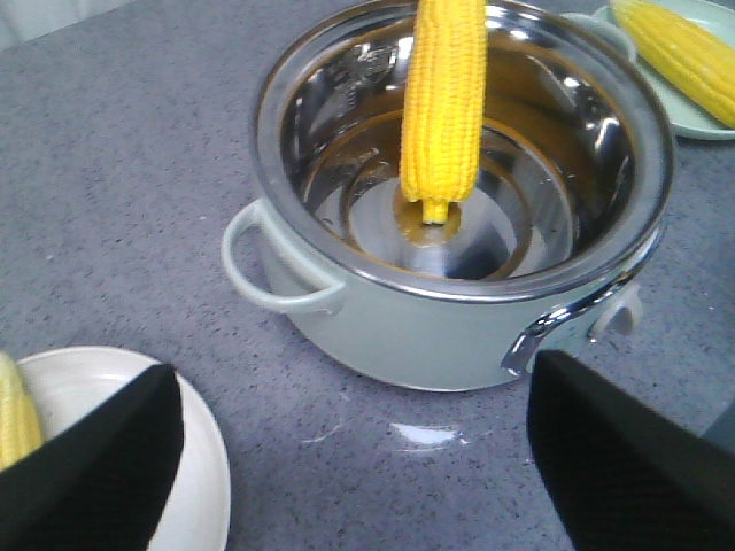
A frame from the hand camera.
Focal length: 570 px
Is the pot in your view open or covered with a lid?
The pot is open, with no lid on it.

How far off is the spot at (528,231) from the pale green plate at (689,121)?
23.1cm.

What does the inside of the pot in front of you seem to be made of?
It seems to be made of shiny metal, such as stainless steel.

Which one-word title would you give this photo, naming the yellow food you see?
Corn

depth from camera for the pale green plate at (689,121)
51.6cm.

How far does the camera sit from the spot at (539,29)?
38.2cm.

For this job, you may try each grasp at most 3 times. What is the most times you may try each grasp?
3 times

